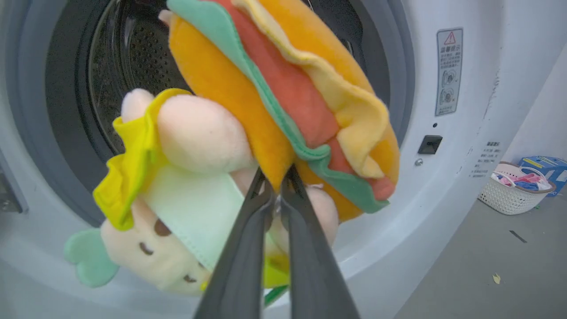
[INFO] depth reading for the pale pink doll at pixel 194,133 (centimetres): 8
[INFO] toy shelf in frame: 0
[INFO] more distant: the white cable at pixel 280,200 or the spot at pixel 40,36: no white cable in this image
